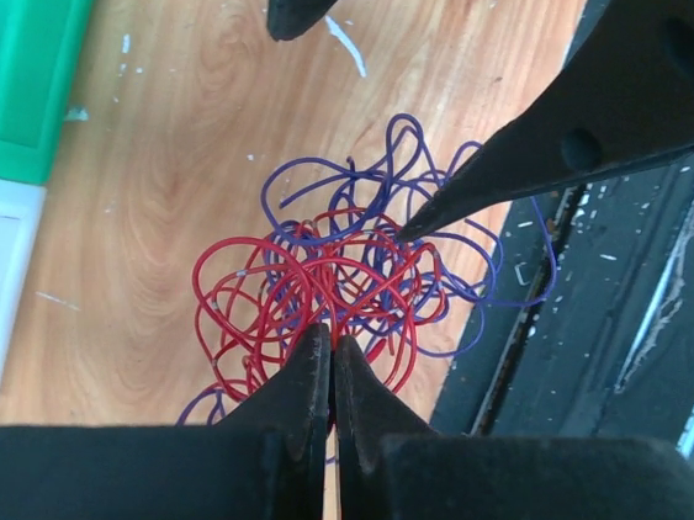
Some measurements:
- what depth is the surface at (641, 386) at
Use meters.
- approx. 0.316 meters
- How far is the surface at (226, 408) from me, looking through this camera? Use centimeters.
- approx. 28.9 centimeters
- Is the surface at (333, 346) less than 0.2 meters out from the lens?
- yes
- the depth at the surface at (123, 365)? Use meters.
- approx. 0.278 meters
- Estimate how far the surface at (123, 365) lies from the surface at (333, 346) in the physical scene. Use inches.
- approx. 7.5 inches
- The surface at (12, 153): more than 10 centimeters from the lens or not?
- yes
